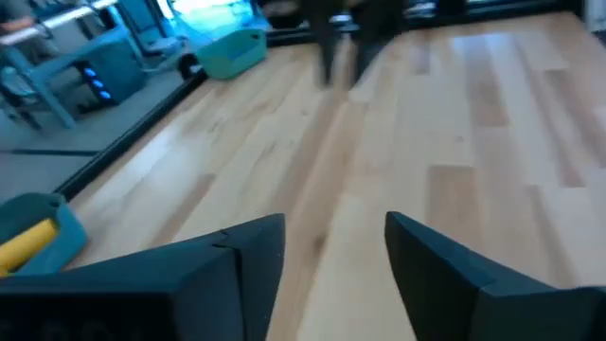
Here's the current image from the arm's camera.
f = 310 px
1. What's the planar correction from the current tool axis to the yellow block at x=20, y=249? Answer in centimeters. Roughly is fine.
34 cm left, 15 cm down
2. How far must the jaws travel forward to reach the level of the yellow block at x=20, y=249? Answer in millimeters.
205 mm
